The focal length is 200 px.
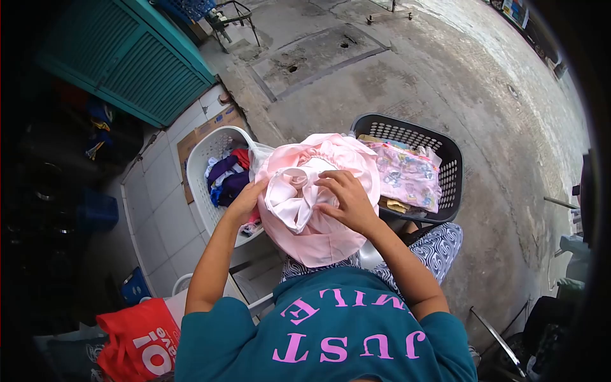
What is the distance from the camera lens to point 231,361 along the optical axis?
157mm

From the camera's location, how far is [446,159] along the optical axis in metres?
0.59

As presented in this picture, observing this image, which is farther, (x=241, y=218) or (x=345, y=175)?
(x=241, y=218)

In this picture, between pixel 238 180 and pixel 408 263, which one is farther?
pixel 238 180

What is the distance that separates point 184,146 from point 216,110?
35.4cm

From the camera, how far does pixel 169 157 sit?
4.153 feet

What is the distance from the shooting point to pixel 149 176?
4.171 feet

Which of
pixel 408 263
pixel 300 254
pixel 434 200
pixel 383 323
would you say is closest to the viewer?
pixel 383 323

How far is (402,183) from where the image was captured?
0.61 meters

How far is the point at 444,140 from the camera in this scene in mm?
561

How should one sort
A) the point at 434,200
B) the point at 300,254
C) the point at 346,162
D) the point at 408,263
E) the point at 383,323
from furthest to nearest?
the point at 434,200 → the point at 346,162 → the point at 300,254 → the point at 408,263 → the point at 383,323

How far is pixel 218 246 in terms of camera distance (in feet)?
1.16

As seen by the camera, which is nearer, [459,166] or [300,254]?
[300,254]

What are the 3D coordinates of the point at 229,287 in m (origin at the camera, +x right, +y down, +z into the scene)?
(-0.201, 0.262, 0.513)

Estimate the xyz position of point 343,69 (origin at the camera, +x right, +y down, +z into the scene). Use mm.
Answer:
(303, -865, 1080)

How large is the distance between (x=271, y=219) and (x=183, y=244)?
1100 millimetres

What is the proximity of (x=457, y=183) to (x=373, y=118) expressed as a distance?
386 mm

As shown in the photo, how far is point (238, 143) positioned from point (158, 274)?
122.1 centimetres

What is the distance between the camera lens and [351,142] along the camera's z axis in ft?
1.88

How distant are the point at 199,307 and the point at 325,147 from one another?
0.47 metres

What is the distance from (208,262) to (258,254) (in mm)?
590

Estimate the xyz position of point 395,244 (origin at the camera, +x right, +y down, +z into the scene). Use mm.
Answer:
(177, 82, 315)

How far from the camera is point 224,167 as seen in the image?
746 mm
